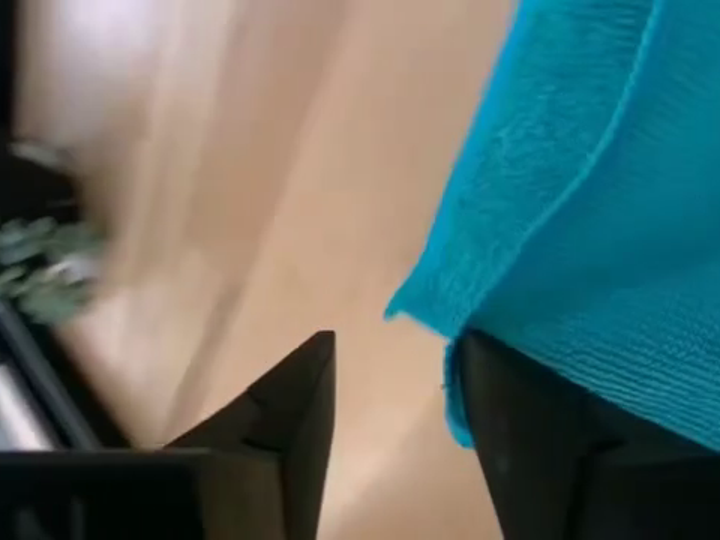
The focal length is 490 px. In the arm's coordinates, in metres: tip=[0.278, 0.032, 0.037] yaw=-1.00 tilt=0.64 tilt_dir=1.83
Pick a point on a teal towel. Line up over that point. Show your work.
Teal towel: at (624, 252)
Going straight down, the gripper lands at: (472, 317)
Error right in the image ≈ 0.039 m
Error up in the image ≈ 0.021 m
Image right, in the arm's axes = (cos(yaw), sin(yaw)) = (cos(-1.00), sin(-1.00)) = (0.540, -0.841)
Image up, in the arm's axes = (-sin(yaw), cos(yaw)) = (0.841, 0.540)
Move = error right * image right + error up * image up = 0.039 * (0.540, -0.841) + 0.021 * (0.841, 0.540) = (0.039, -0.021) m
Target = tip + move = (0.278, 0.032) + (0.039, -0.021) = (0.317, 0.011) m
Length of the move = sqrt(0.039^2 + (-0.021)^2) = 0.044 m
Lined up before the move (within 0.02 m)? 0.044 >= 0.02, so no
